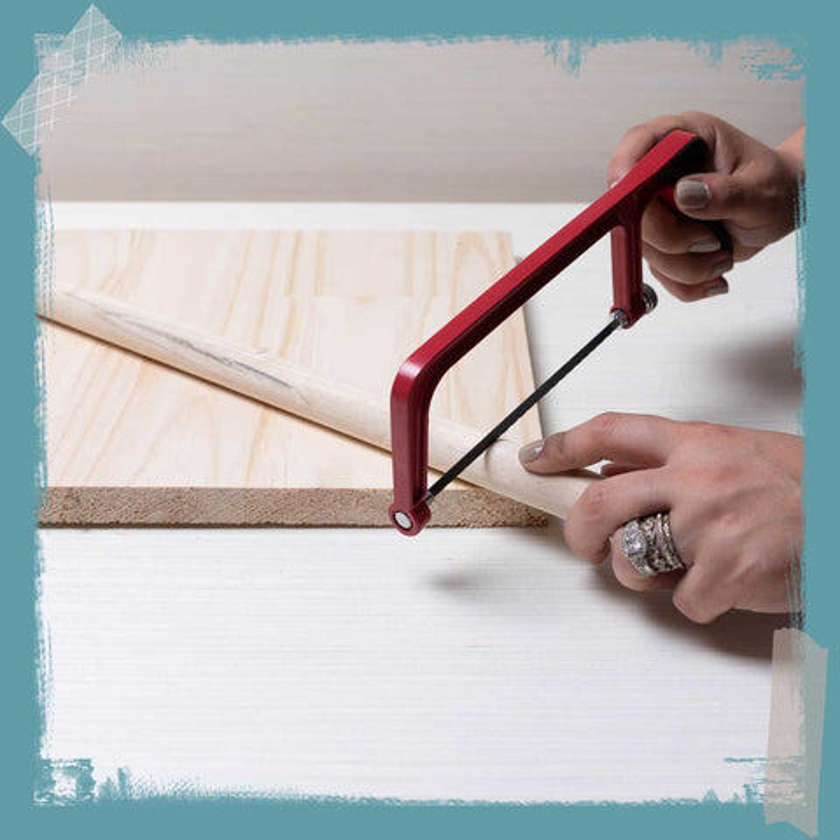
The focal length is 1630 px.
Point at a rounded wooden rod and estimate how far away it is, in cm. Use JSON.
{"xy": [301, 392], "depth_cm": 86.3}
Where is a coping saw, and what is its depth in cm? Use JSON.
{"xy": [515, 296], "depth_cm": 73.7}
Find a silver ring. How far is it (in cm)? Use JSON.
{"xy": [651, 545], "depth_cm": 73.2}
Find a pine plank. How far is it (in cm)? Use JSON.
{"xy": [294, 319], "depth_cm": 97.7}
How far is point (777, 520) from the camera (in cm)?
71.5
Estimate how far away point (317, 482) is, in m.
0.83
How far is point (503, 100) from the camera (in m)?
1.21
